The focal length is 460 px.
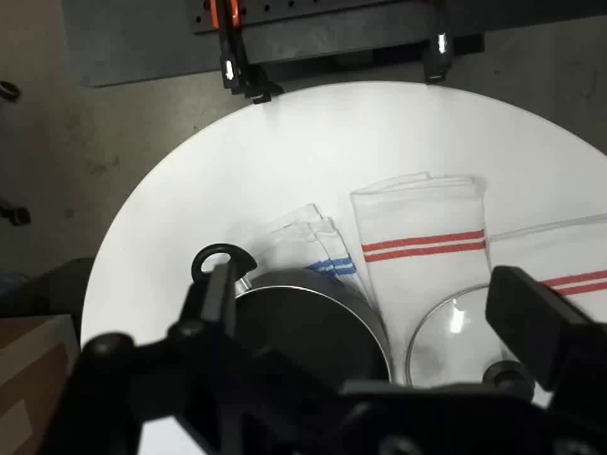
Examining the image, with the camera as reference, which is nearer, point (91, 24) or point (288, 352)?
point (91, 24)

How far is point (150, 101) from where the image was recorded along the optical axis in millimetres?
1497

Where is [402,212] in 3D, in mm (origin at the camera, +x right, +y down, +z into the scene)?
(128, -20, 615)

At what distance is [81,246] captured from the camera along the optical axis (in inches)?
65.39

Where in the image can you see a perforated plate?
[296, 14]

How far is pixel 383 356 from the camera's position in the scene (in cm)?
56.4

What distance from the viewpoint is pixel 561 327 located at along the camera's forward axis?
5.12 inches

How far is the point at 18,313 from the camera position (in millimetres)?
1190

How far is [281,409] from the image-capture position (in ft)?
0.27

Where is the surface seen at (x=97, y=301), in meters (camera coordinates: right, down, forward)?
(-0.335, 0.121, 0.735)

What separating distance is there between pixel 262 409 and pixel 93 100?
66.00 inches

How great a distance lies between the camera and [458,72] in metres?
1.27

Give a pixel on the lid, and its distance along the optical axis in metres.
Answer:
(454, 341), 0.646 metres

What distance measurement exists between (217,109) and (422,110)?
99.9 cm

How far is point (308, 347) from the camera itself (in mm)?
679

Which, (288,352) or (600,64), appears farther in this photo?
(600,64)

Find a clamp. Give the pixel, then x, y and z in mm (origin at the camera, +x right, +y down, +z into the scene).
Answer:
[231, 56], at (-77, -182, 489)

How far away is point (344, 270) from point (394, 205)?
0.11 m

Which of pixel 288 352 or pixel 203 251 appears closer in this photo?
pixel 203 251

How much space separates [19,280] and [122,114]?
2.516 ft
